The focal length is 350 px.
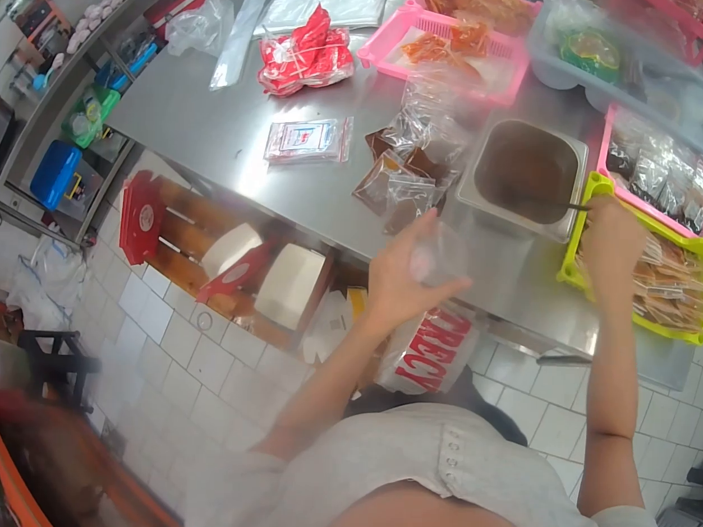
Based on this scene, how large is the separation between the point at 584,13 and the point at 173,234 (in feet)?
4.20

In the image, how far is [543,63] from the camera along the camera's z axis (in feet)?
1.59

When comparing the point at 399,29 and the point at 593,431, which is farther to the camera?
the point at 399,29

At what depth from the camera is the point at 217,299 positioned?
92.6cm

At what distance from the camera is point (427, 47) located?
59.1 centimetres

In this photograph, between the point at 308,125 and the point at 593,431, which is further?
the point at 308,125

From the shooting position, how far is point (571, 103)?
1.760ft

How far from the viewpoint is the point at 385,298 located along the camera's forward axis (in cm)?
35.8

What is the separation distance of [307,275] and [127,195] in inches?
22.97

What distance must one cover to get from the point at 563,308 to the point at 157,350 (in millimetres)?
1498

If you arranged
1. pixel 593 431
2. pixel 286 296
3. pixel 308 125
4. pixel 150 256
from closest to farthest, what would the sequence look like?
pixel 593 431 < pixel 308 125 < pixel 286 296 < pixel 150 256

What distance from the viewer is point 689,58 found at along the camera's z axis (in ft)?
1.32

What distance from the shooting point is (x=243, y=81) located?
66.5 centimetres

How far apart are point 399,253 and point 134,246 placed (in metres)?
0.86

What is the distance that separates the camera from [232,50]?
676 mm

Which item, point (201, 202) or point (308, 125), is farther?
point (201, 202)

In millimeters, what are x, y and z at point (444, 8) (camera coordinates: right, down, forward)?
(179, -566, 593)

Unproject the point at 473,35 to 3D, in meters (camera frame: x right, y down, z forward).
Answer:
(0.218, -0.445, 0.532)

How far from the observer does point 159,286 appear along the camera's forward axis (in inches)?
55.80

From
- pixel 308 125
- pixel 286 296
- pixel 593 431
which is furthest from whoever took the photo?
pixel 286 296

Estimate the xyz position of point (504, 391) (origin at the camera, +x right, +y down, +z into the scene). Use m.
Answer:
(0.542, 0.481, 1.121)

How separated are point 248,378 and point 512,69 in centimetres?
133.8

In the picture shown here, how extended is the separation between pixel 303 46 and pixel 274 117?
154 millimetres
